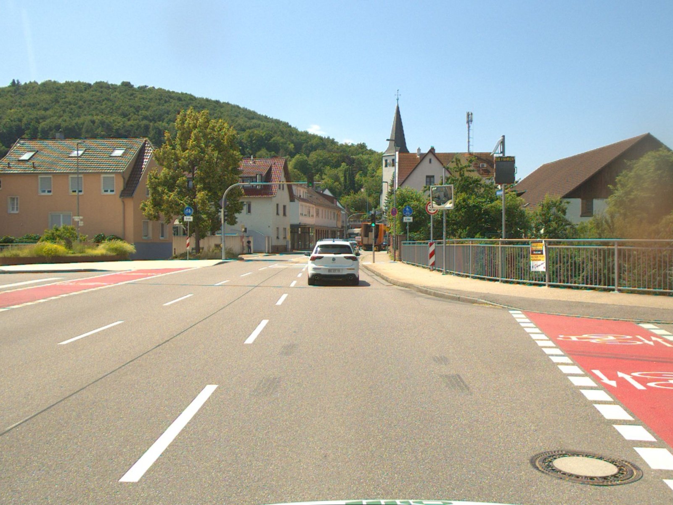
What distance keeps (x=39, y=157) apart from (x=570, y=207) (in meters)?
44.3

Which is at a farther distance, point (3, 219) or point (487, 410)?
point (3, 219)

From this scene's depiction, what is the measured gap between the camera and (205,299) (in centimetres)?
1785

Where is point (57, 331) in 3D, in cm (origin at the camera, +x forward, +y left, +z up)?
(1210, 488, -132)

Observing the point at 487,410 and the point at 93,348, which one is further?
the point at 93,348

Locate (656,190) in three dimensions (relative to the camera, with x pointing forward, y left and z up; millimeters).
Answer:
(41211, -19771, 3658)

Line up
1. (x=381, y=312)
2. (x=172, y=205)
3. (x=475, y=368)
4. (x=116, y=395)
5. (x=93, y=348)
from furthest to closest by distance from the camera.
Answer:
1. (x=172, y=205)
2. (x=381, y=312)
3. (x=93, y=348)
4. (x=475, y=368)
5. (x=116, y=395)

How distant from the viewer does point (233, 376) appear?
7.94 metres

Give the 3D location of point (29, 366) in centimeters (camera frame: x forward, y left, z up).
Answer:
(864, 383, -135)

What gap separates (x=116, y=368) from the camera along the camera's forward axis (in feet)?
27.2

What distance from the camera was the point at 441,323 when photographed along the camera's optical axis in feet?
41.5

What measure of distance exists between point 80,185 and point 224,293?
40.0 metres

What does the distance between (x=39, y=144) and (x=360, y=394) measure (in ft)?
195

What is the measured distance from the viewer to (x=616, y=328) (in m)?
11.9

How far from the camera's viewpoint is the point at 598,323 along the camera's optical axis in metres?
12.5

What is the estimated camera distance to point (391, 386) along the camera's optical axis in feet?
24.5

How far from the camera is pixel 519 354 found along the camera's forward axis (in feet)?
30.9

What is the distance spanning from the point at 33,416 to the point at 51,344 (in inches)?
191

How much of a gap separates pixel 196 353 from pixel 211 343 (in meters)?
0.95

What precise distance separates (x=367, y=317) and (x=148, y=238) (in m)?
46.0

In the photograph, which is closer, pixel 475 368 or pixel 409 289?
pixel 475 368

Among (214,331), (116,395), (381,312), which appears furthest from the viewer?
(381,312)

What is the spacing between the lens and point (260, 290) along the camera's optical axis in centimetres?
2049
